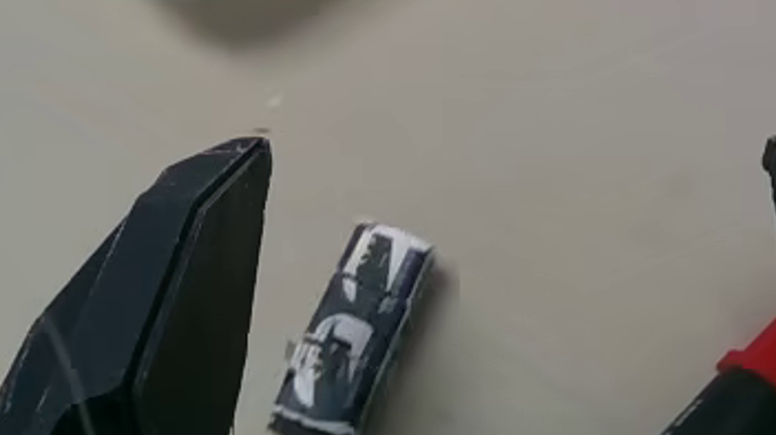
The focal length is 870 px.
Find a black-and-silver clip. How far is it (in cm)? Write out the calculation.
Pixel: (350, 327)
Opposite edges: (308, 432), (397, 227)
Apparent size = √((397 − 308)² + (432 − 227)²) = 223 px
True size ≈ 4.1 cm
Distance from the camera = focal length × true size ÷ apparent size = 870 × 4.1 ÷ 223 = 16.0 cm
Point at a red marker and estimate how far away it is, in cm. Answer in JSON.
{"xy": [757, 365], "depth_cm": 16.0}
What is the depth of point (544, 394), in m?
0.167
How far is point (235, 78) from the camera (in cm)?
19.7
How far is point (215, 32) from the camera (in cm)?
20.3
